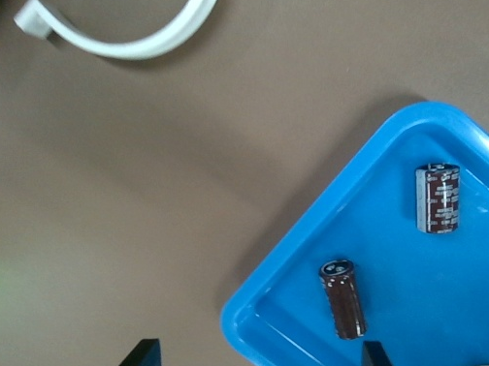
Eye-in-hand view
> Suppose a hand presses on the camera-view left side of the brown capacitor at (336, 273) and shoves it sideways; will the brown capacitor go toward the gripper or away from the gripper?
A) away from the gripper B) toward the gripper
A) away from the gripper
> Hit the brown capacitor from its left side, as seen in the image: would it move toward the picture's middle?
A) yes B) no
B) no
